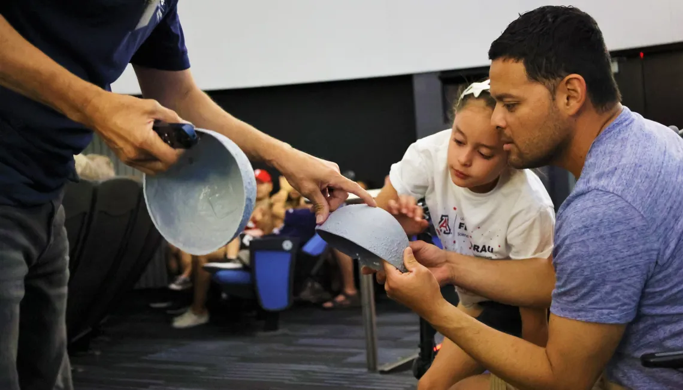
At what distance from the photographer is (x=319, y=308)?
16.5 feet

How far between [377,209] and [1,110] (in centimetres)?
71

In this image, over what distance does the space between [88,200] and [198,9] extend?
284 cm

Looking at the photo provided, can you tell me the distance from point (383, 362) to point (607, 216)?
2.60 meters

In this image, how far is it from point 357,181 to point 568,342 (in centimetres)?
461

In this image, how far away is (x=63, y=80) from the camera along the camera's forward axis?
88 centimetres

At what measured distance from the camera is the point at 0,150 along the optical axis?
41.6 inches

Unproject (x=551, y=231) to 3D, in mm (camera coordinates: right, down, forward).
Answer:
(528, 91, 1563)

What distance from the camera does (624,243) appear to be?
3.35 ft

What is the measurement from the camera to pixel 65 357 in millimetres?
1401

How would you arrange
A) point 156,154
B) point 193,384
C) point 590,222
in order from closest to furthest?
point 156,154 → point 590,222 → point 193,384

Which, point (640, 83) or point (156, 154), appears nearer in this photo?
point (156, 154)

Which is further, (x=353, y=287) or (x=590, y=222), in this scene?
(x=353, y=287)

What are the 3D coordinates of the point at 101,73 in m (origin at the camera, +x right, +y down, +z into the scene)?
(-0.44, -0.22, 1.15)

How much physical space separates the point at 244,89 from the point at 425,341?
163 inches

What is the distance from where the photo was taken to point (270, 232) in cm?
521

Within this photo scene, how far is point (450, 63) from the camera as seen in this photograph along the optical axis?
5125mm

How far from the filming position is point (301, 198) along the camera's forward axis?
17.4 ft

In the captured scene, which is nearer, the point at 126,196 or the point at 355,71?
the point at 126,196

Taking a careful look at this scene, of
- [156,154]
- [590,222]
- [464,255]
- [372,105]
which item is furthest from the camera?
[372,105]

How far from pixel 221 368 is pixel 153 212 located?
265 centimetres

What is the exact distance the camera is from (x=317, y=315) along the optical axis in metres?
4.78

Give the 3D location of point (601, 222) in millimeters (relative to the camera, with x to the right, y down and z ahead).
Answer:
(429, 45, 1025)
